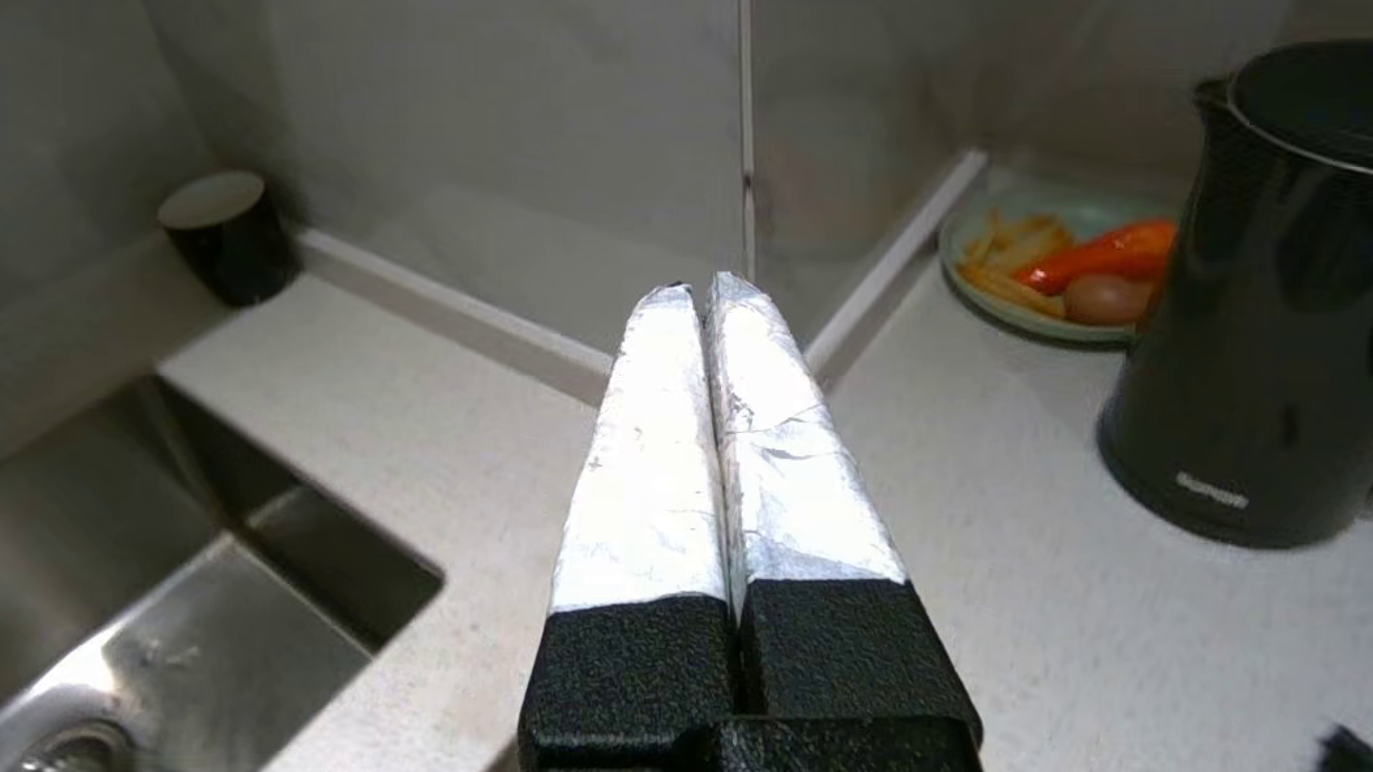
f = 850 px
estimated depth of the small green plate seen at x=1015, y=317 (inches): 24.7
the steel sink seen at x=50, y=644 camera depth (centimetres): 74.9
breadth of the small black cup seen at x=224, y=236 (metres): 0.087
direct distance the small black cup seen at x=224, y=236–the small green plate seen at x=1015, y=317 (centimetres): 64.0
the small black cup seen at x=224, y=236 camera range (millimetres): 722
